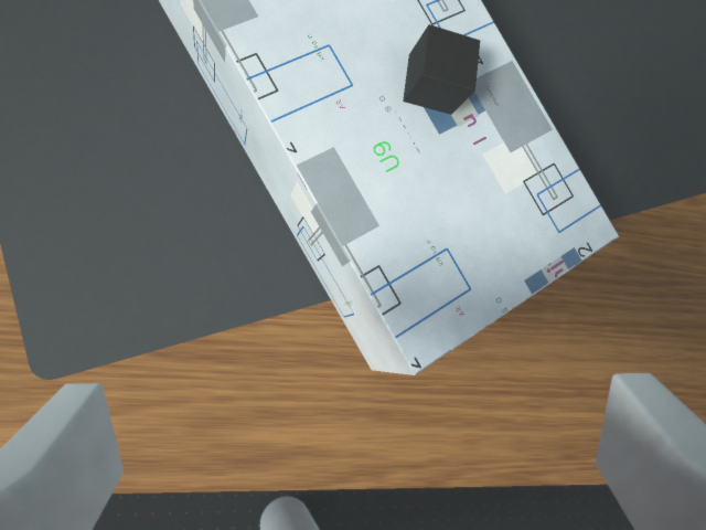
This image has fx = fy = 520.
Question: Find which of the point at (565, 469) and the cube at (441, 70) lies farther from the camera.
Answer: point at (565, 469)

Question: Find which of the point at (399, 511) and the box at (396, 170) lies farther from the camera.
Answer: point at (399, 511)

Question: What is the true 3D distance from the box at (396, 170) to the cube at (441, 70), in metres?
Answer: 0.051

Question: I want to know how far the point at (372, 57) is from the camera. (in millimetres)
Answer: 262

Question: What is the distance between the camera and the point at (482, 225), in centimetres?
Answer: 26.3

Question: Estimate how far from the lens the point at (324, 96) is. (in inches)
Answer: 9.9

